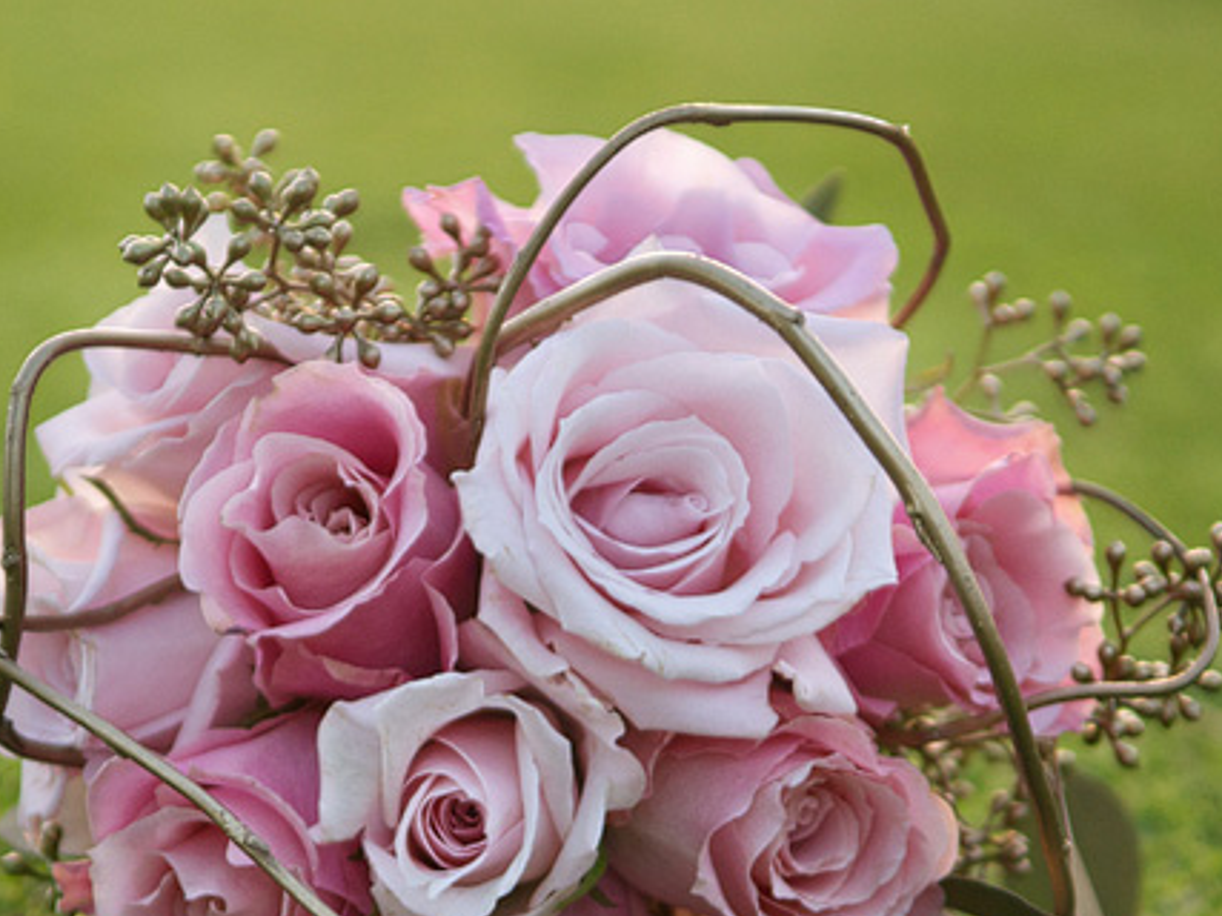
Quick sanity check: the bridal bouquet located at 562,645 more than 100 centimetres out from the camera?
1) No
2) Yes
=> 1)
How far into the scene is the blush rose located at 671,218, counting from the camera?
1) 25 centimetres
2) 56 centimetres
=> 2)
What is the distance between the camera and the seeded eucalyptus located at 296,261?
1) 53 centimetres
2) 111 centimetres
3) 77 centimetres
=> 1)
Distance from camera to point 562,468: does it exceed 30 centimetres?
1) No
2) Yes
=> 2)
